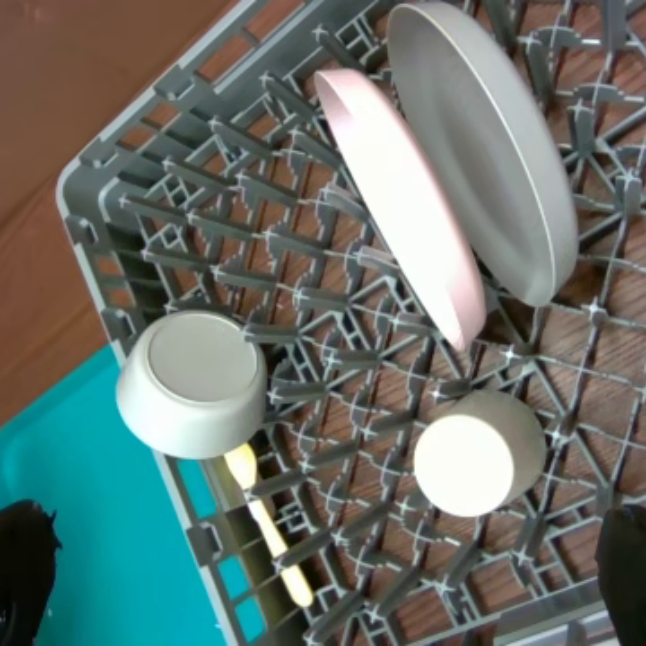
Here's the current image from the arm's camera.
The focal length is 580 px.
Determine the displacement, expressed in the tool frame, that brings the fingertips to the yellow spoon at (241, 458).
7.0 centimetres left, 22.7 centimetres down, 31.0 centimetres forward.

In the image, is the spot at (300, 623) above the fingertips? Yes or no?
No.

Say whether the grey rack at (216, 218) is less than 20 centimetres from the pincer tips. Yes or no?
No.

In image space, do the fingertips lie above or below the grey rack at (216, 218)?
Below.

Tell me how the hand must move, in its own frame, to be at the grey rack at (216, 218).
9.9 centimetres left, 6.1 centimetres down, 43.4 centimetres forward.

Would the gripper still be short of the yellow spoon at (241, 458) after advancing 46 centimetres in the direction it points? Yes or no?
No.

